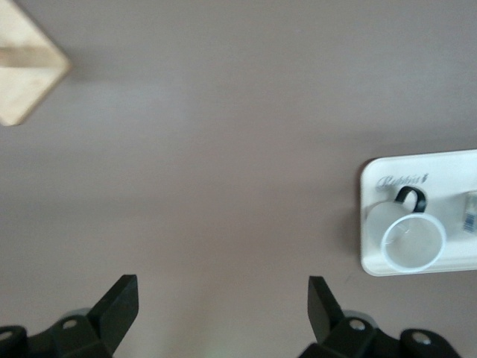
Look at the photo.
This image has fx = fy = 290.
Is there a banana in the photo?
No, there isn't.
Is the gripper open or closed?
It is open.
The gripper must shift which way to line up with the tray at (380, 201), left or right?
right
How far ahead along the tool axis is the tray at (380, 201) from the TCP? Use cm.
34.6 cm
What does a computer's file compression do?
It makes files take up less storage space by encoding their data more efficiently.
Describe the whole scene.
A camera looks down on a plain greyish surface, with two black gripper fingers at the bottom edge. On the right, a white mug with a black handle sits on a white tray with some lettering, beside a small item that is partly cut off. The corner of a pale wooden object shows at the top left.
